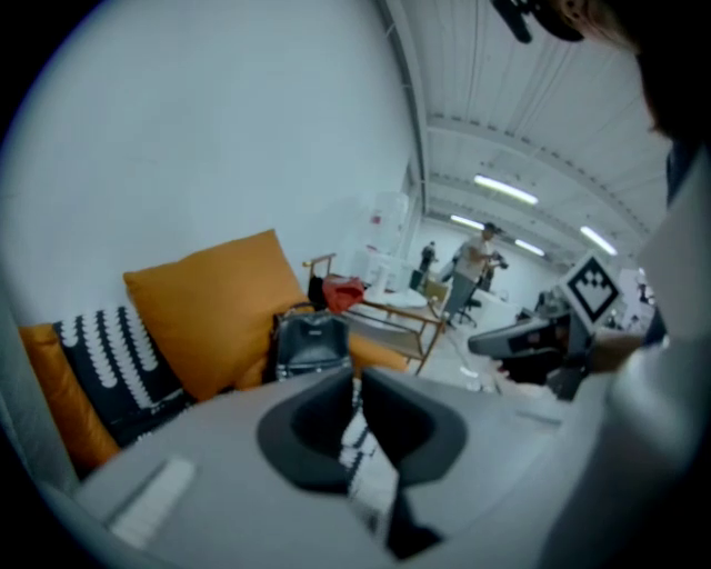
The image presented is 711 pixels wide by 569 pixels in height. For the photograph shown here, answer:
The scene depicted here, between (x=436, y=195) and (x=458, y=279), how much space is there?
3.108 metres

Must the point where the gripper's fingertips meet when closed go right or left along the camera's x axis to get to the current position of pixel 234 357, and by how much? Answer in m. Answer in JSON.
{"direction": "left", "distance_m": 0.334}

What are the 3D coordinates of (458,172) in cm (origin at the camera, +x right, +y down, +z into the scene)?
(211.3, -235.1, 278.6)

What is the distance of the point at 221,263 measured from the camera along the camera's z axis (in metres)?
0.398

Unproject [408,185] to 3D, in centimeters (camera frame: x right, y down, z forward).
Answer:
(105.9, -207.0, 306.6)

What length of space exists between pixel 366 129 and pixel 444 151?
2.373 m

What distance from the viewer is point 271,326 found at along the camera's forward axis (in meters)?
0.487

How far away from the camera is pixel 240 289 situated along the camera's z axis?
16.67 inches

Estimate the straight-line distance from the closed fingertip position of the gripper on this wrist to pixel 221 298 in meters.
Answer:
0.449

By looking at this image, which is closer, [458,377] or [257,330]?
[257,330]

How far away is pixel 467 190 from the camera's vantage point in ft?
10.047

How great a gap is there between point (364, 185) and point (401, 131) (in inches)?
43.78

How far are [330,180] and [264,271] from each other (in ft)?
2.131

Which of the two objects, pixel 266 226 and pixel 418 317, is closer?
pixel 266 226

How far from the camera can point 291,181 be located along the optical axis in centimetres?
62.0

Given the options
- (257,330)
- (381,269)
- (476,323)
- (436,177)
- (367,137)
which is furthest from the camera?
(436,177)

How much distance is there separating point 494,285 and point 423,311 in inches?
192.06

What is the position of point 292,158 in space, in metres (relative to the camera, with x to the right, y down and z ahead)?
(-0.266, -0.529, 0.572)

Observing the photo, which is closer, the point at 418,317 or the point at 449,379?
the point at 418,317

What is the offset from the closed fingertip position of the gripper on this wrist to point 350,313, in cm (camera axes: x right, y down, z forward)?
(-5.0, 13.9, 100.5)

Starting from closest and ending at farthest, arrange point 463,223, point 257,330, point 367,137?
point 257,330, point 367,137, point 463,223

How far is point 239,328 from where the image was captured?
394 millimetres

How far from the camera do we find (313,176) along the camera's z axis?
0.718 m

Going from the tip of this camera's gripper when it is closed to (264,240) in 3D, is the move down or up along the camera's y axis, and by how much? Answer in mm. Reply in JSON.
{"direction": "up", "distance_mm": 219}

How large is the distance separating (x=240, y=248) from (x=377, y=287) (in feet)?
2.090

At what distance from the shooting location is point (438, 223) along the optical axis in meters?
4.679

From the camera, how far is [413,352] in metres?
0.799
